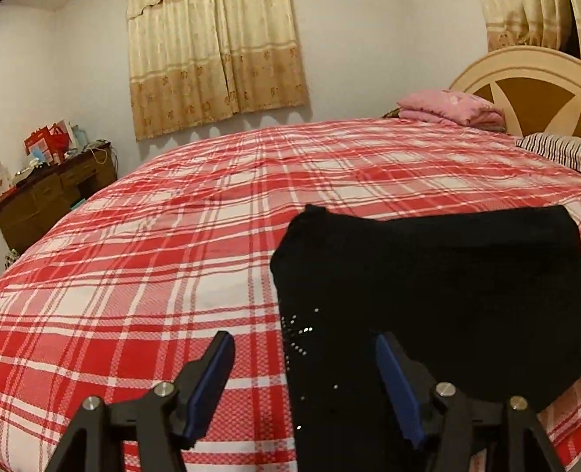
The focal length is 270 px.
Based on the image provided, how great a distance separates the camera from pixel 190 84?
184.5 cm

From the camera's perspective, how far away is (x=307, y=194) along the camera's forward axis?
353mm

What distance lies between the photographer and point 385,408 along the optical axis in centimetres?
9.9

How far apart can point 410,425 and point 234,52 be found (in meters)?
2.37

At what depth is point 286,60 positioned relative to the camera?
6.106 feet

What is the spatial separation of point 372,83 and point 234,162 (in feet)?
6.63

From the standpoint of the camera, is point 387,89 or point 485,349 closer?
point 485,349

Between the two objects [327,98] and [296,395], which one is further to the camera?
[327,98]

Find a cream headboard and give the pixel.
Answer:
[526,72]

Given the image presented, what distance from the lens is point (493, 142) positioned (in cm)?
69.6

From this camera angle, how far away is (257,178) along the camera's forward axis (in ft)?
1.48

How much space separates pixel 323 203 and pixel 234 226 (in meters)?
0.11

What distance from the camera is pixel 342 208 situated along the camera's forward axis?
307 millimetres

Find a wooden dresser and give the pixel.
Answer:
(47,190)

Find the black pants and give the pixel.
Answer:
(443, 284)

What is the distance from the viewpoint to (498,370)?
0.327 ft

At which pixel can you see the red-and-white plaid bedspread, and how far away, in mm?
(158, 247), 276 mm

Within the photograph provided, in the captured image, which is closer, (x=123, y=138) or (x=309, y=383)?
(x=309, y=383)

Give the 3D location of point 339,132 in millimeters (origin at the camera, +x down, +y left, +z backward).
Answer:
(-386, -173, -930)

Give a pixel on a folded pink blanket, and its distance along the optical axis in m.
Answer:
(452,107), 1.029 m

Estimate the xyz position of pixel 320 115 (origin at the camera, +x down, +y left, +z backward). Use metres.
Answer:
(-1.042, -0.242, -2.149)

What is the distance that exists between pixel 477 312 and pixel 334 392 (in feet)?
0.34
